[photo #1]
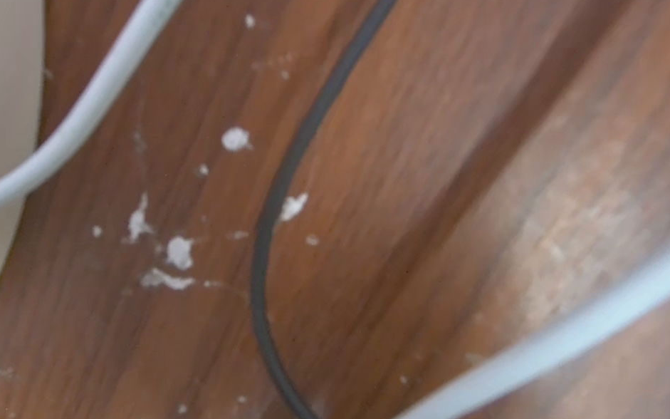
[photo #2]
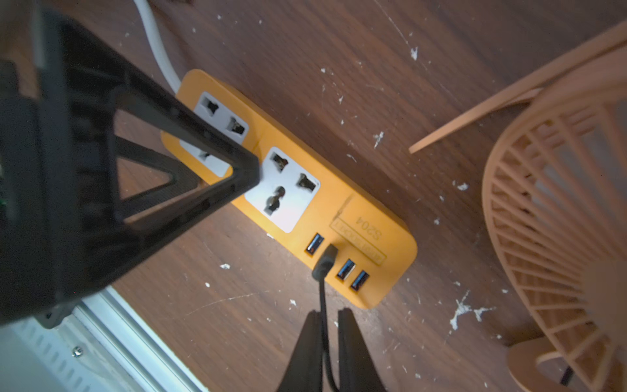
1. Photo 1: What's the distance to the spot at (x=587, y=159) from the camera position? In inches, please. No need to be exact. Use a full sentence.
Measured from the camera, the spot at (x=587, y=159) is 3 inches away.
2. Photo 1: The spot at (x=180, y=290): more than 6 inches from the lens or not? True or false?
False
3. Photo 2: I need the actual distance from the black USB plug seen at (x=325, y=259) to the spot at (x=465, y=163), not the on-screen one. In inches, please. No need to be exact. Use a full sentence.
The spot at (x=465, y=163) lies at a distance from the black USB plug seen at (x=325, y=259) of about 4 inches.
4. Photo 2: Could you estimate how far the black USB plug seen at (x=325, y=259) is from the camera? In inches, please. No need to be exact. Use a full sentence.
Measured from the camera, the black USB plug seen at (x=325, y=259) is 4 inches away.
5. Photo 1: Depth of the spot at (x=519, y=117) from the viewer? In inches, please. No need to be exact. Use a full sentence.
The range from the camera to the spot at (x=519, y=117) is 3 inches.
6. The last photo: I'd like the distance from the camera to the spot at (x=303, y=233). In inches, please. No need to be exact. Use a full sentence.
The spot at (x=303, y=233) appears at a camera distance of 5 inches.
